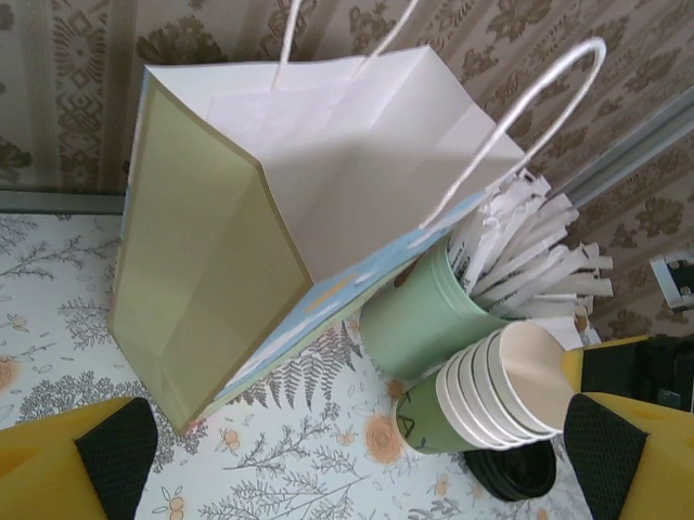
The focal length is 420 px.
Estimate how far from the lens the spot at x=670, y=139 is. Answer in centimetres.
66.6 centimetres, roughly.
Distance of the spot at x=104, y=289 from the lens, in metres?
Close to 0.370 metres.
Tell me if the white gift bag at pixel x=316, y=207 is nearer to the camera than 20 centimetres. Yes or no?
no
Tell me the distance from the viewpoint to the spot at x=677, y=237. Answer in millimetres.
It's about 671 millimetres away.
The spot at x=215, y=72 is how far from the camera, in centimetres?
Looks like 18.5 centimetres.
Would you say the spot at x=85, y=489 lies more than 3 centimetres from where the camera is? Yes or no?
yes
